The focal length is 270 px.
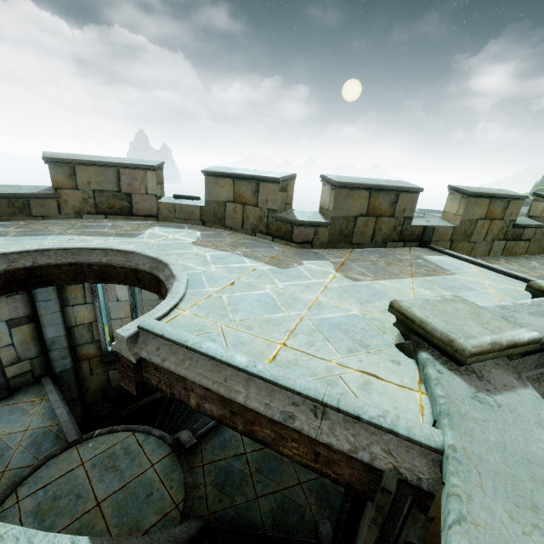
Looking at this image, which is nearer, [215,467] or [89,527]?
[89,527]

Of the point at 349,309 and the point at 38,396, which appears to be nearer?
the point at 349,309

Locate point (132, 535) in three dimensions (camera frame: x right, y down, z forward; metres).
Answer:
(-2.41, 4.53, 4.68)

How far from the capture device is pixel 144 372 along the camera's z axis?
273 centimetres

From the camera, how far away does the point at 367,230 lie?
6.32 meters

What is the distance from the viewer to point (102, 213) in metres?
7.10

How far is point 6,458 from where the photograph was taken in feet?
18.6

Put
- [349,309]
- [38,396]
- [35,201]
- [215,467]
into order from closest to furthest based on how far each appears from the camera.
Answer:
[349,309], [215,467], [35,201], [38,396]

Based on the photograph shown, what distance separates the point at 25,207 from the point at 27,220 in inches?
11.5

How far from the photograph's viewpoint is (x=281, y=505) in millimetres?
5277

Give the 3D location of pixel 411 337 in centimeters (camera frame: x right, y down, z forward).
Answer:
(144, 67, 279)

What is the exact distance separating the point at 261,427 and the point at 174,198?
6.87 meters

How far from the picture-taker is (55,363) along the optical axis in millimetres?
7637

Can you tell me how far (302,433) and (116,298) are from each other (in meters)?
7.67

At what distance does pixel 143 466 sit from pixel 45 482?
1762mm

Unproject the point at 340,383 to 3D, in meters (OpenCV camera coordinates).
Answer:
(0.57, 0.92, 2.25)

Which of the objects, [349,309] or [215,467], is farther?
[215,467]

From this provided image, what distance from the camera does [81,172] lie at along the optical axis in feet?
21.7

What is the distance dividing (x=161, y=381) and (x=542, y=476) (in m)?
2.82

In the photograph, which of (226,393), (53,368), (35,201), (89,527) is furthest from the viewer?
(53,368)

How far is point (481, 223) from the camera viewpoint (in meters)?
7.51

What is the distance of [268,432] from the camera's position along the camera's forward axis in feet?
7.24

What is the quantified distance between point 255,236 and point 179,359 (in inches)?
179
